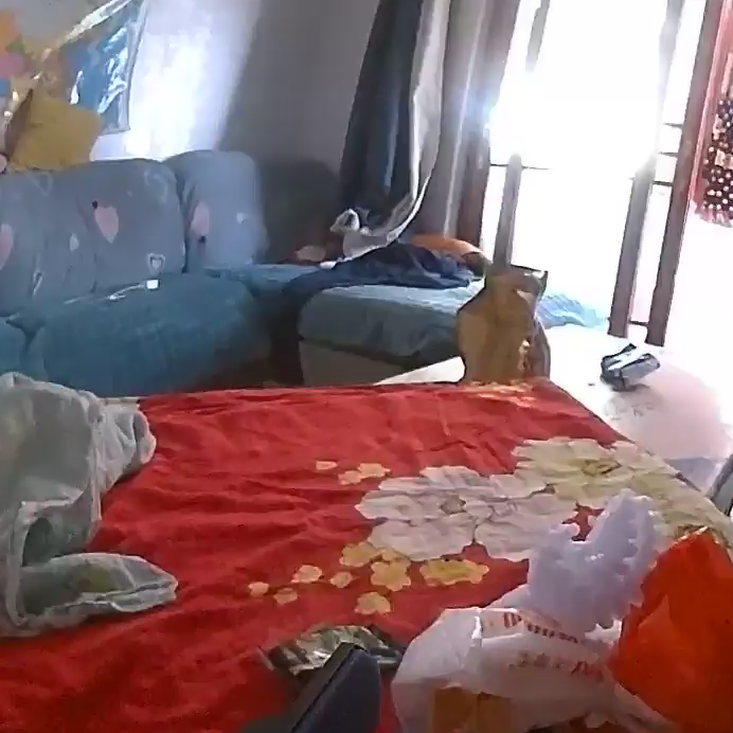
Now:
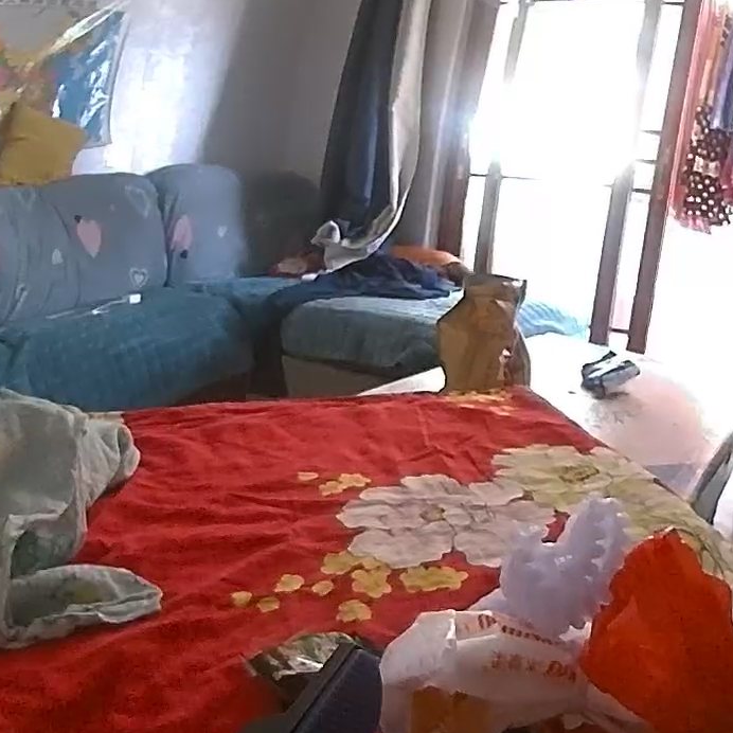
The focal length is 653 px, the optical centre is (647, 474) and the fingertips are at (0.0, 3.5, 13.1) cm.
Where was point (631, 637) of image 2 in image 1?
[662, 636]
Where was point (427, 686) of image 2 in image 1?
[451, 686]
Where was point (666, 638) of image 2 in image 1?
[697, 638]
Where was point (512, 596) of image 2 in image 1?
[539, 594]
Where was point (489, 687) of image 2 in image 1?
[515, 686]
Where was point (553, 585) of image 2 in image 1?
[583, 584]
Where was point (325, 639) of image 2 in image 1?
[344, 632]
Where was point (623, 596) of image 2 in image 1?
[655, 596]
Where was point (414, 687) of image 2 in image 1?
[437, 686]
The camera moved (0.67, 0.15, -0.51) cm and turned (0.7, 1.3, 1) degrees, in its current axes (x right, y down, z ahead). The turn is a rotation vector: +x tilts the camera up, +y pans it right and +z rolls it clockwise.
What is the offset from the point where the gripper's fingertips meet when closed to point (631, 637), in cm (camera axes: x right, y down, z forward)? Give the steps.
In image 1: (662, 636)
Lens distortion: small
With the camera's turn undone = (662, 636) rotated by (-0.7, -1.3, -1) degrees = (650, 644)
Parallax in x = 650 - 631 = 19 px
Pixels from centre = 650 - 647 = 3 px
Depth = (focal length * move right - pixels from centre * move ahead) / parallax = (653 * 0.67 - 3 * (-0.51)) / 19 = (437.51 - (-1.53)) / 19 = 439.04 / 19 = 23.1 cm
Right of the camera = (x - centre x) * depth / focal length = (631 - 647) * 23.1 / 653 = -0.6 cm
Down from the camera = (y - centre y) * depth / focal length = (637 - 474) * 23.1 / 653 = 5.8 cm
Offset = (right, down, depth) - fingertips = (-0.6, 5.8, 23.1) - (0.0, 3.5, 13.1) = (-0.6, 2.3, 10.0) cm
Would closing now pinch that exact spot? no
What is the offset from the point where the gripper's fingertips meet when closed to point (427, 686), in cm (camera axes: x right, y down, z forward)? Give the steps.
In image 1: (451, 686)
Lens distortion: too large to triangulate
Depth ≈ 22.3 cm
Right of the camera ≈ -8.2 cm
Down from the camera ≈ 7.9 cm
Offset = (right, down, depth) - fingertips = (-8.2, 7.9, 22.3) - (0.0, 3.5, 13.1) = (-8.2, 4.4, 9.2) cm
Would closing now pinch that exact spot? no
